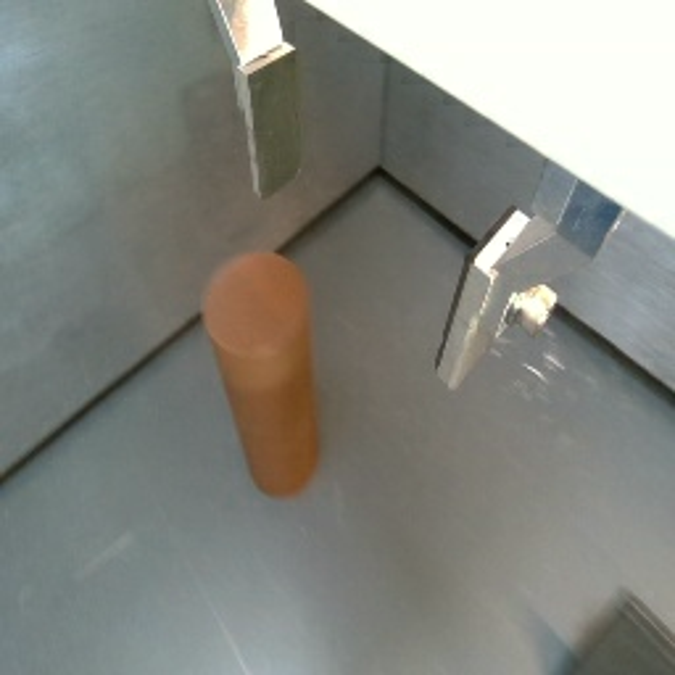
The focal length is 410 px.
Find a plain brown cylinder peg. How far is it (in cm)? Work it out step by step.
Location: (257, 307)
Edges: (223, 377), (310, 371)
Apparent size = √((310 - 223)² + (377 - 371)²) = 87 px
Physical size ≈ 3.6 cm
Depth = focal length × physical size / apparent size = 410 × 3.6 / 87 = 17.0 cm
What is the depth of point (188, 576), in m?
0.209
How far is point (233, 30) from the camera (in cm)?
11.4
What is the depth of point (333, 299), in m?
0.294
